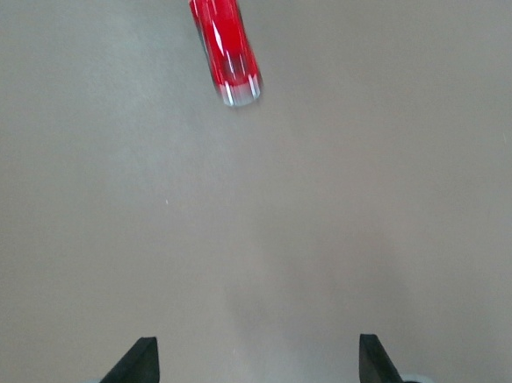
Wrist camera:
the toy offset from fingertips along pointing direction (cm): 18.3
Cam view up-or-down from the gripper axis for the toy: up
required lateral move for the toy: left
